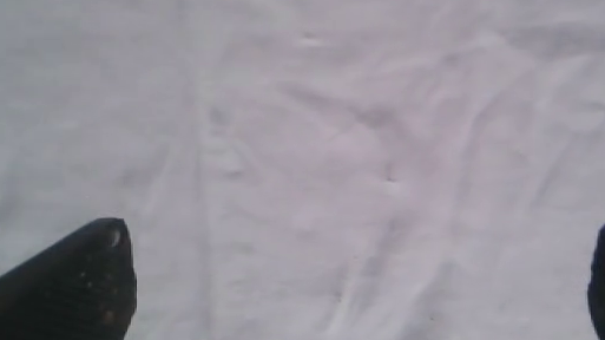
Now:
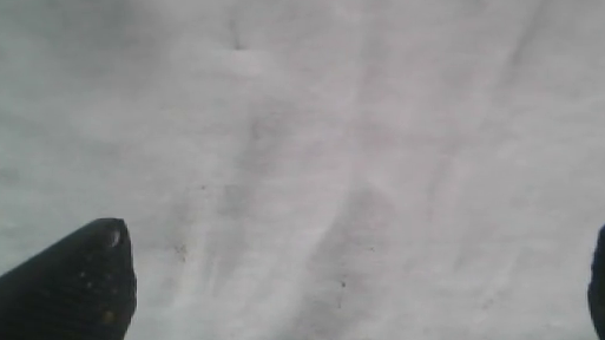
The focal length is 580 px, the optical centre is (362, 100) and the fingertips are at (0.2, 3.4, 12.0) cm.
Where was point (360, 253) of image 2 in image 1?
[444, 299]
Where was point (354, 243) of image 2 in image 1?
[441, 294]
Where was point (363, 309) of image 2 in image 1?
[443, 335]
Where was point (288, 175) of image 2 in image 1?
[407, 252]
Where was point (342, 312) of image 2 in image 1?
[430, 336]
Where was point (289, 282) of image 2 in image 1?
[399, 317]
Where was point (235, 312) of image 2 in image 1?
[364, 335]
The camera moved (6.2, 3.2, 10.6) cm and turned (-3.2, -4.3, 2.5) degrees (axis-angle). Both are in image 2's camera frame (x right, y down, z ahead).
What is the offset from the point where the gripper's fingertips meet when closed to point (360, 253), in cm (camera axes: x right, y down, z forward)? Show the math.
Match in image 1: (444, 299)
Lens distortion: small
With the camera's turn undone = (444, 299) rotated by (3.2, 4.3, -2.5) degrees = (495, 261)
Shift in x = 495 - 360 = 135 px
Pixels from centre = 495 - 362 = 133 px
Depth = (focal length · move right - pixels from centre · move ahead) / shift = (580 · 6.2 - 133 · 10.6) / 135 = (3596 - 1409.8) / 135 = 2186.2 / 135 = 16.2 cm
Right of the camera = (x - centre x) · depth / focal length = (360 - 362) · 16.2 / 580 = -0.1 cm
Down from the camera = (y - centre y) · depth / focal length = (253 - 100) · 16.2 / 580 = 4.3 cm
Offset = (right, down, depth) - fingertips = (-0.1, 4.3, 16.2) - (0.2, 3.4, 12.0) = (-0.3, 0.9, 4.2) cm
Between the fingers? no
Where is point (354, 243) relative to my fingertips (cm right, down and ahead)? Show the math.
Match in image 1: (441, 294)
Lens distortion: small
With the camera's turn undone = (441, 294) rotated by (3.2, 4.3, -2.5) degrees = (492, 256)
Shift in x = 492 - 354 = 138 px
Pixels from centre = 492 - 362 = 130 px
Depth = (focal length · move right - pixels from centre · move ahead) / shift = (580 · 6.2 - 130 · 10.6) / 138 = (3596 - 1378) / 138 = 2218 / 138 = 16.1 cm
Right of the camera = (x - centre x) · depth / focal length = (354 - 362) · 16.1 / 580 = -0.2 cm
Down from the camera = (y - centre y) · depth / focal length = (243 - 100) · 16.1 / 580 = 4.0 cm
Offset = (right, down, depth) - fingertips = (-0.2, 4.0, 16.1) - (0.2, 3.4, 12.0) = (-0.4, 0.6, 4.1) cm
Between the fingers? no
